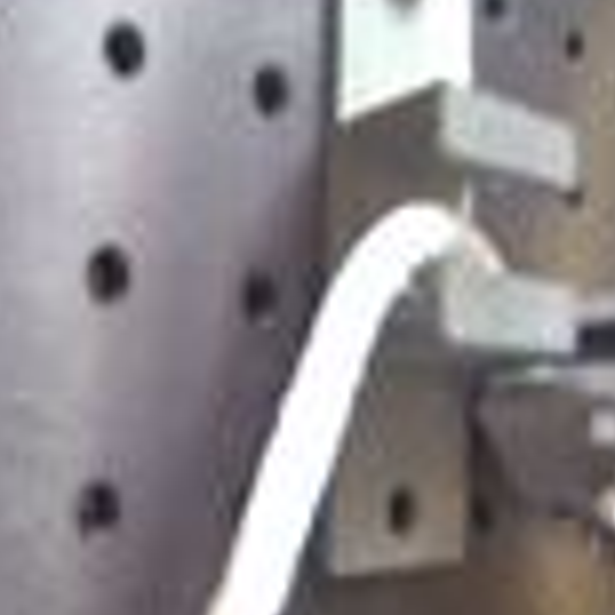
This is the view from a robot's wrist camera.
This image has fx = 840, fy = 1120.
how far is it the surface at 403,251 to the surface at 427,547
About 47 millimeters

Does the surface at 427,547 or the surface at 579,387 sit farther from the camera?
The surface at 427,547

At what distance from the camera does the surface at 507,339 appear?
About 118 millimeters

